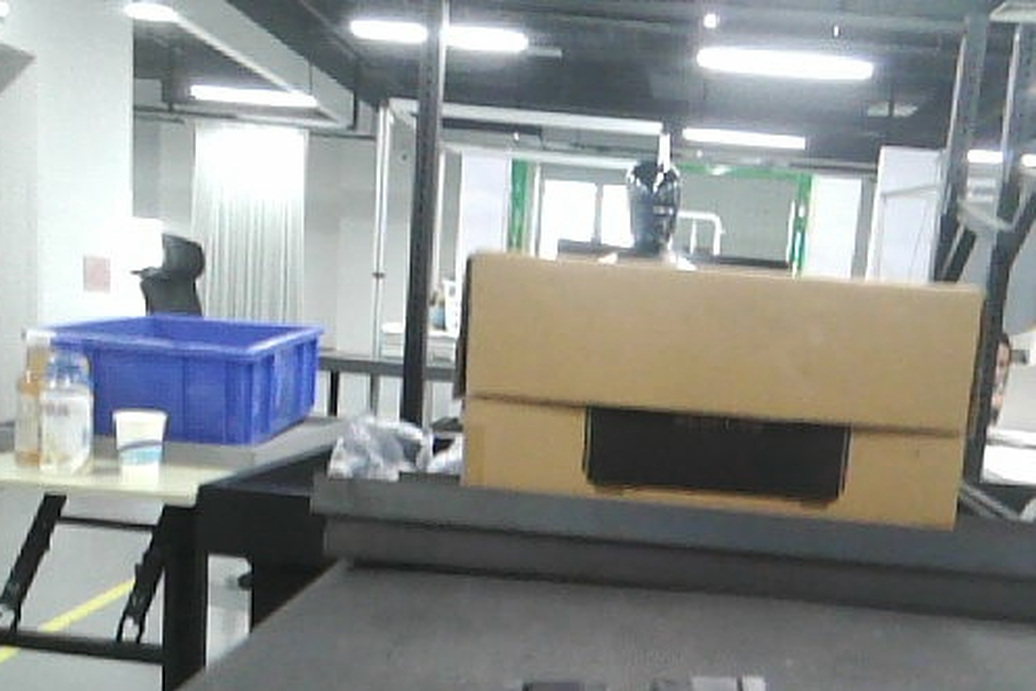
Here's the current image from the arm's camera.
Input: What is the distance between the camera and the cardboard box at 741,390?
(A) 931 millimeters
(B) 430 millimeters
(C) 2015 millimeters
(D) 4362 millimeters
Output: (A) 931 millimeters
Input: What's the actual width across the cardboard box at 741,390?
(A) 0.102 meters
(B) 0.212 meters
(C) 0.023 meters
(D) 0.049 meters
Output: (B) 0.212 meters
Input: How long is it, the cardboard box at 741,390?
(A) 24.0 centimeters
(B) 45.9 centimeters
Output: (B) 45.9 centimeters
